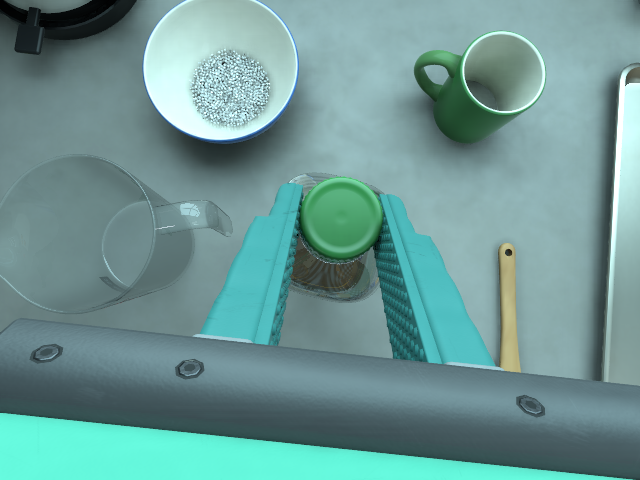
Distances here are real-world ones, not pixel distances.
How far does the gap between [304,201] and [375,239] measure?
0.034 metres

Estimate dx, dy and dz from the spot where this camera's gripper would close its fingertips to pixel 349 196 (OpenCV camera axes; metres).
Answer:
(0.003, -0.004, -0.030)

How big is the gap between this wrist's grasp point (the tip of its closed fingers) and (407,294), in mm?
91

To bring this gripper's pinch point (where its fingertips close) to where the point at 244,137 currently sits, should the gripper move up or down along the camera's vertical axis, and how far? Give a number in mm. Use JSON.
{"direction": "up", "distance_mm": 84}

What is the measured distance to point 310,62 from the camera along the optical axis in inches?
18.82

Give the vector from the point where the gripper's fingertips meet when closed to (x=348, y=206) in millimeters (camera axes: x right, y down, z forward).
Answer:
(3, 0, -31)

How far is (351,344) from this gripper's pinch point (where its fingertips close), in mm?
279

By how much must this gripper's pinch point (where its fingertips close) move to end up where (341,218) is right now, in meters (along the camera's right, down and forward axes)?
(0.000, 0.005, -0.031)

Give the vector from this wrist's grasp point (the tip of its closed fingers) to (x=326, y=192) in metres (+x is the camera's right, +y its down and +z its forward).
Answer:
(-0.006, -0.006, -0.030)

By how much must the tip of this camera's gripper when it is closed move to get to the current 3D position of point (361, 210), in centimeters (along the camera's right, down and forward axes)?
(0.8, 0.1, -3.1)

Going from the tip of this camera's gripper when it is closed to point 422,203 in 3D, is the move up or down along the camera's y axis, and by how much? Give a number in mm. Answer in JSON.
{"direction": "up", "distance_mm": 27}

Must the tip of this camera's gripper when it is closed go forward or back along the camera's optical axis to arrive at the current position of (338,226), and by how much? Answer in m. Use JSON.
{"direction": "back", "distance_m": 0.032}

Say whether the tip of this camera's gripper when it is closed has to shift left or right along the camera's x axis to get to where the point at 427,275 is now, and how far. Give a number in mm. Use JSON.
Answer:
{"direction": "right", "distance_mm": 25}

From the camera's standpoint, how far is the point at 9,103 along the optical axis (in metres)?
0.466

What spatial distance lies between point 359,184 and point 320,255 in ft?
0.113

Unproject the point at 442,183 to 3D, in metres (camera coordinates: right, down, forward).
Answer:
(0.137, -0.063, 0.471)

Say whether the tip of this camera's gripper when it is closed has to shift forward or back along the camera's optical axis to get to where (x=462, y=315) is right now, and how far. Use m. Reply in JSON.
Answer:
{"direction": "back", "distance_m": 0.093}

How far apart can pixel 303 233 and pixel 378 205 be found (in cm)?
3.4

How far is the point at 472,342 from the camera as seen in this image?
104mm

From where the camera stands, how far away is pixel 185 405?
0.064m
